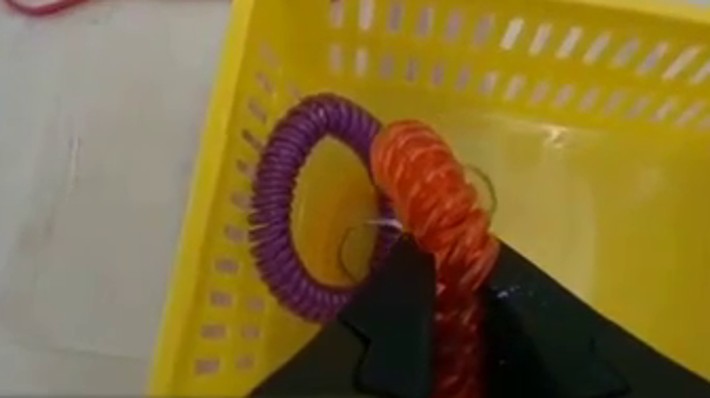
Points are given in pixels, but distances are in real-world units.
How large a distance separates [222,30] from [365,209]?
0.072 meters

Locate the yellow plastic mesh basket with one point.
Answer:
[662,100]

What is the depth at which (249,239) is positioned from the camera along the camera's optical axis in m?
0.155

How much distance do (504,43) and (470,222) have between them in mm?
78

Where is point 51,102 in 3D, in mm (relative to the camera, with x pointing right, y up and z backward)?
(-87, 28, -198)

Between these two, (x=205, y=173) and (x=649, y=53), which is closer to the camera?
(x=205, y=173)

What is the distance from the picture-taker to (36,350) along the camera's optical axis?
18.6 centimetres

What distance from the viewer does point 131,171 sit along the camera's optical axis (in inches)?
7.66

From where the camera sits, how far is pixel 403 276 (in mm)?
89

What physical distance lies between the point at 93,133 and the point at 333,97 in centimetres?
7.7

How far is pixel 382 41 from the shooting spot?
168 millimetres

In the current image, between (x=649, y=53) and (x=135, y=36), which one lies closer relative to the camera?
(x=649, y=53)

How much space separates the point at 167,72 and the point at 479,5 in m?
0.096

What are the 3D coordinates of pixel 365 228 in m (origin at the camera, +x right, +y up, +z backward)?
(0.003, -0.007, -0.177)

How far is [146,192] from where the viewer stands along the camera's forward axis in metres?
0.194

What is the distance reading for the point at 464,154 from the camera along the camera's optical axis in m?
0.193

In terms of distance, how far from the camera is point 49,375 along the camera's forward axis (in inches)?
7.29

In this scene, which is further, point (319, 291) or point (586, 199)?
point (586, 199)
